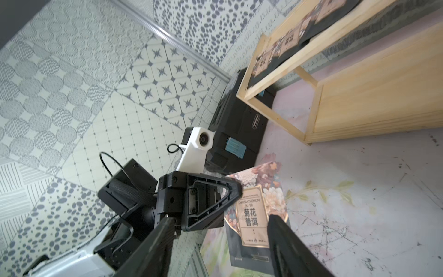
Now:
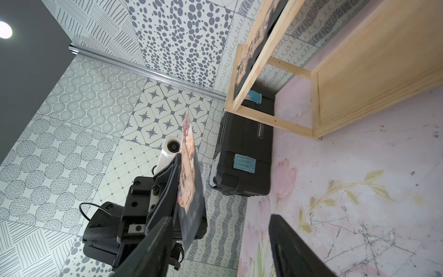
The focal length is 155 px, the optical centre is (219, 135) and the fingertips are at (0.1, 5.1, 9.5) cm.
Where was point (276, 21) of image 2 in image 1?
[317, 36]
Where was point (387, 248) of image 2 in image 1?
[338, 238]
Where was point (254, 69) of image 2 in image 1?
[280, 70]
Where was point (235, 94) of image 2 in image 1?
[250, 84]
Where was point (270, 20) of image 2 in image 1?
[309, 30]
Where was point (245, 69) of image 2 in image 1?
[267, 64]
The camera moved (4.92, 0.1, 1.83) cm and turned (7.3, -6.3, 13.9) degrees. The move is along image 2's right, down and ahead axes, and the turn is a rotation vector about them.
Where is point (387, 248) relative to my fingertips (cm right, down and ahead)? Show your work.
Same point in image 1: (338, 238)
Lens distortion: small, but non-square pixels can throw off triangulation
Estimated depth ≈ 19.7 cm
Right of the camera ≈ 21.5 cm
Down from the camera ≈ 13.5 cm
Offset = (right, down, depth) − fingertips = (21.5, 13.5, 19.7) − (0.1, 5.1, 9.5) = (21.4, 8.4, 10.2) cm
Between the fingers? no
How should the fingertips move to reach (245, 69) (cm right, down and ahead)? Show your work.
Same point in image 1: (267, 64)
Lens distortion: small, but non-square pixels can throw off triangulation
Estimated depth ≈ 28.4 cm
Right of the camera ≈ 4.7 cm
Down from the camera ≈ -11.2 cm
Offset = (right, down, depth) − fingertips = (4.7, -11.2, 28.4) − (0.1, 5.1, 9.5) = (4.6, -16.3, 18.9) cm
Between the fingers? no
